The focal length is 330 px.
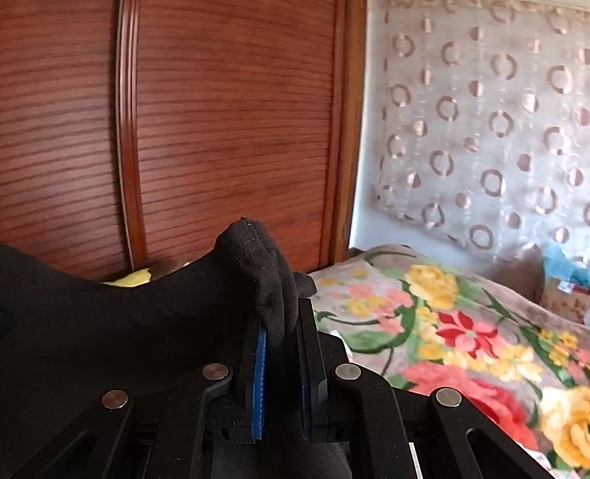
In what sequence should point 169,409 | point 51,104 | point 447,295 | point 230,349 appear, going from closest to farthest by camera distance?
point 169,409 → point 230,349 → point 51,104 → point 447,295

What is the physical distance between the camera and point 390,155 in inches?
64.83

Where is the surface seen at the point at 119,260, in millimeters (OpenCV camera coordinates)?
(-470, 59, 814)

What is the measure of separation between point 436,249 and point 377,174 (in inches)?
19.67

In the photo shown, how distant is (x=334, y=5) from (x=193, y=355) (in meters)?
1.299

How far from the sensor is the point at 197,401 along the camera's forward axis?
0.210ft

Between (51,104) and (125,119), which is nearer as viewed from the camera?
(51,104)

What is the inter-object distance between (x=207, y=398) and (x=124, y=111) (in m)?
0.796

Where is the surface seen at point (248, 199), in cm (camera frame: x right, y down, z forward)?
(-14.5, -12.6, 103.8)

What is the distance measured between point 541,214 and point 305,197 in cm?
107.0

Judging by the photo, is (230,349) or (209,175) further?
(209,175)

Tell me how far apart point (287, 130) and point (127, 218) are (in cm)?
58.6

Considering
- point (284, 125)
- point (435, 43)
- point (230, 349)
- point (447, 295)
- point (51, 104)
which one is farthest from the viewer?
point (435, 43)

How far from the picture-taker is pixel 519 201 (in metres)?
1.262

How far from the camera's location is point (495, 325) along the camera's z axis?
2.318 ft

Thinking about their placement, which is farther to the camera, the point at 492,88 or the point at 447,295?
the point at 492,88

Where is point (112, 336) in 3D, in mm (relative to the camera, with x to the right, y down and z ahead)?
(-97, 53, 155)

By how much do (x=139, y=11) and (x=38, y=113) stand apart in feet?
1.103

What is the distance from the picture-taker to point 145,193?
0.781m

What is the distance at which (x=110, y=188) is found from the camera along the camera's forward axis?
739 millimetres

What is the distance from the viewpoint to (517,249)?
1315mm

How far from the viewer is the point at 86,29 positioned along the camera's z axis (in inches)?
21.54

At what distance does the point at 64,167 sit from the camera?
63.2cm
